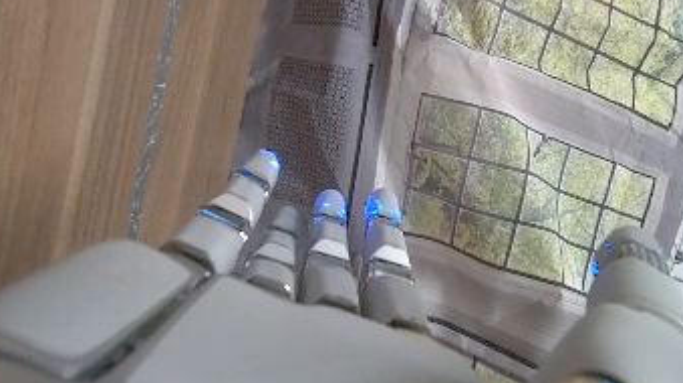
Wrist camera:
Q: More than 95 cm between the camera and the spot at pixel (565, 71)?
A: no
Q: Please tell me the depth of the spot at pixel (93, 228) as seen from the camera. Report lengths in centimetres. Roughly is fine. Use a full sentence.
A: From where the picture was taken, the spot at pixel (93, 228) is about 27 cm away.
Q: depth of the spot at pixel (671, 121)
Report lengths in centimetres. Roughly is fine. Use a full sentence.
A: The spot at pixel (671, 121) lies at roughly 56 cm from the camera.
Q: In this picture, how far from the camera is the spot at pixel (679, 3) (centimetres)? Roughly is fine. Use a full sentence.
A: Looking through the camera, the spot at pixel (679, 3) is about 55 cm away.
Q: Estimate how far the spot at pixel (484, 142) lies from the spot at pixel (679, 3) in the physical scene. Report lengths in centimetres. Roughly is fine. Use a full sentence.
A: The direct distance between the spot at pixel (679, 3) and the spot at pixel (484, 142) works out to 32 cm.
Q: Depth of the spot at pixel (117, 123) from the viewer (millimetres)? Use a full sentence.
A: The spot at pixel (117, 123) has a depth from the camera of 269 mm.
